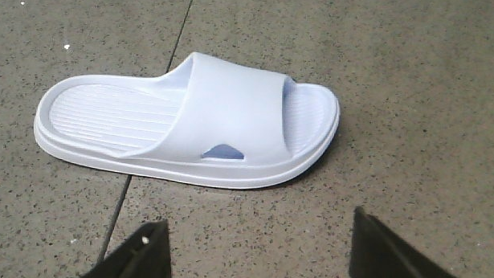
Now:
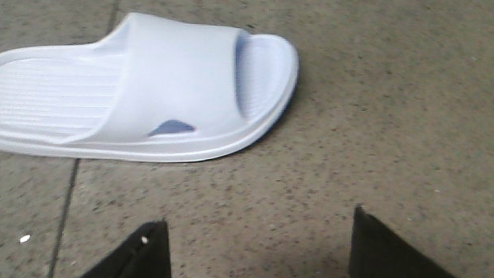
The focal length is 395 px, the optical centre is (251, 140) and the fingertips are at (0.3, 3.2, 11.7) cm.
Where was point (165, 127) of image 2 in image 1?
[216, 151]
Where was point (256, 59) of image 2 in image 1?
[300, 105]
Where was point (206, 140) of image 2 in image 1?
[252, 168]
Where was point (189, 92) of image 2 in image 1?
[241, 121]
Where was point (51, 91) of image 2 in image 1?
[113, 114]
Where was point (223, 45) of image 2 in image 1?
[273, 86]
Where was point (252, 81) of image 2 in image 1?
[297, 123]
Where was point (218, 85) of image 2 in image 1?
[267, 119]
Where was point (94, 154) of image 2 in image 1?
[146, 172]
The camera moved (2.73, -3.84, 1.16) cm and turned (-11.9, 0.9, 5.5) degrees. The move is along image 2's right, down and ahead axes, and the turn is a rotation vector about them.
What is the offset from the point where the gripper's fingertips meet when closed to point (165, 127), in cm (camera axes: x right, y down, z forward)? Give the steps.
Same point in image 1: (216, 151)
Lens distortion: small
With the camera's turn undone = (216, 151) rotated by (11.9, -0.9, -5.5) degrees = (206, 72)
Shift in y = 72 - 127 = -55 px
Pixels from centre = 72 - 140 = -68 px
Depth = (focal length * move down - pixels from centre * move ahead) / shift = (395 * (-3.84) - (-68) * 1.16) / (-55) = (-1516.8 - (-78.88)) / (-55) = -1437.92 / (-55) = 26.1 cm
Right of the camera = (x - centre x) * depth / focal length = (165 - 251) * 26.1 / 395 = -5.7 cm
Down from the camera = (y - centre y) * depth / focal length = (127 - 140) * 26.1 / 395 = -0.9 cm
From the fingertips = (right, down, depth) - fingertips = (-5.7, -0.9, 26.1) - (0.3, 3.2, 11.7) = (-6.0, -4.1, 14.4) cm
Between the fingers? no
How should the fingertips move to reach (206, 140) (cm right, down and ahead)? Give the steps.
Same point in image 1: (252, 168)
Lens distortion: small
With the camera's turn undone = (252, 168) rotated by (11.9, -0.9, -5.5) degrees = (244, 86)
Shift in y = 86 - 140 = -54 px
Pixels from centre = 86 - 140 = -54 px
Depth = (focal length * move down - pixels from centre * move ahead) / shift = (395 * (-3.84) - (-54) * 1.16) / (-54) = (-1516.8 - (-62.64)) / (-54) = -1454.16 / (-54) = 26.9 cm
Right of the camera = (x - centre x) * depth / focal length = (206 - 251) * 26.9 / 395 = -3.1 cm
Down from the camera = (y - centre y) * depth / focal length = (140 - 140) * 26.9 / 395 = 0.0 cm
From the fingertips = (right, down, depth) - fingertips = (-3.1, 0.0, 26.9) - (0.3, 3.2, 11.7) = (-3.4, -3.2, 15.2) cm
Between the fingers? no
